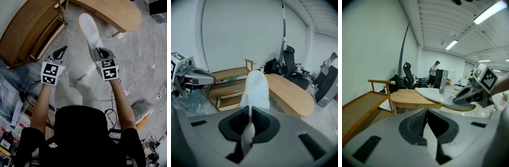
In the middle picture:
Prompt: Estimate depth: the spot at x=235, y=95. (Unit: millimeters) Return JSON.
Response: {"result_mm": 1051}

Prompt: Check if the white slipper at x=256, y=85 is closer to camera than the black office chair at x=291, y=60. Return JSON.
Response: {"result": true}

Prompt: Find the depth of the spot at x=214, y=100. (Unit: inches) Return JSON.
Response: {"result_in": 28.0}

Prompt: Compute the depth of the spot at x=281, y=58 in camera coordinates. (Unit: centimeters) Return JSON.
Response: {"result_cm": 125.6}

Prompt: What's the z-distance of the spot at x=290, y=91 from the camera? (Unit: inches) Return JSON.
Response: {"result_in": 25.4}

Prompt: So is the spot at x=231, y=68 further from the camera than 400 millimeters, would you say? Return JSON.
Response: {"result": true}

